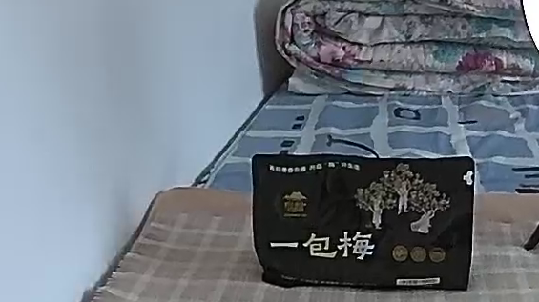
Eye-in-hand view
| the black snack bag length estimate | 23.5 centimeters |
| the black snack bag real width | 14.2 centimeters |
